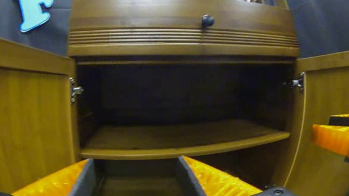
estimated 3D distance, the surface at 57,31 to the dark round knob at 206,20: 65.8cm.
deeper object, the surface at 283,137 vs the dark round knob at 206,20: The surface at 283,137.
the surface at 113,113/the surface at 171,152 farther from lens: The surface at 113,113.
lens-to-surface at 122,122 distance: 60.4cm.
farther object (the surface at 228,42 | the surface at 57,31): The surface at 57,31.
